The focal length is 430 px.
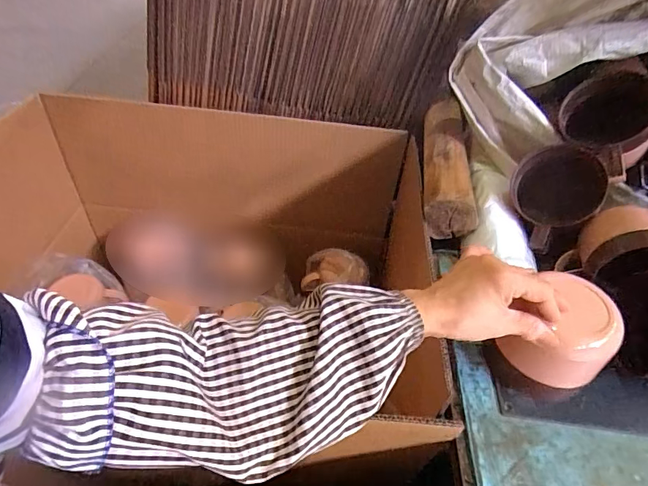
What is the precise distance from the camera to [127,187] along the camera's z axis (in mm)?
919

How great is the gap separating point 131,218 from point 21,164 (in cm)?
24.1

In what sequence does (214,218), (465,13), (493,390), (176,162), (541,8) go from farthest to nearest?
1. (214,218)
2. (176,162)
3. (465,13)
4. (541,8)
5. (493,390)

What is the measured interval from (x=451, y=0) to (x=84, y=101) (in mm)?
660

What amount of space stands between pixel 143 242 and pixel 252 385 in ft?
2.47

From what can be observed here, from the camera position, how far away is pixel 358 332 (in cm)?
35.8

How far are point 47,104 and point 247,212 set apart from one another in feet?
1.41

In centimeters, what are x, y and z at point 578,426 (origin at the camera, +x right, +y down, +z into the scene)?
(25.1, 18.2, 42.4)

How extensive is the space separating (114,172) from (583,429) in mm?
904

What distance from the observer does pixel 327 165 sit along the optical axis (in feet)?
2.75

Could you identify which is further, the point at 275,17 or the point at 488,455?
the point at 275,17

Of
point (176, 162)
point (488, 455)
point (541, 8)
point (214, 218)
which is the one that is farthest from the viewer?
point (214, 218)

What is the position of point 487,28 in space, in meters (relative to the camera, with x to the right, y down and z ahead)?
(0.221, -0.290, 0.592)

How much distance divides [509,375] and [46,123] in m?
0.92

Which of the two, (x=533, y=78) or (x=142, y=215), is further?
(x=142, y=215)

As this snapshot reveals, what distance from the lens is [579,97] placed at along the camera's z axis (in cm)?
57.5

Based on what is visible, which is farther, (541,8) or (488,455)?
(541,8)

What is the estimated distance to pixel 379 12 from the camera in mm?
698

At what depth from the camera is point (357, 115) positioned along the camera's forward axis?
820 mm

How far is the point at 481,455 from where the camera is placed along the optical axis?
39.9cm

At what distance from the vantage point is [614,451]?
408 millimetres

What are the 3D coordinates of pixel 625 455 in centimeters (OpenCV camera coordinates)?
(28.3, 20.1, 40.5)

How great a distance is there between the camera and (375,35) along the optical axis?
0.73 m
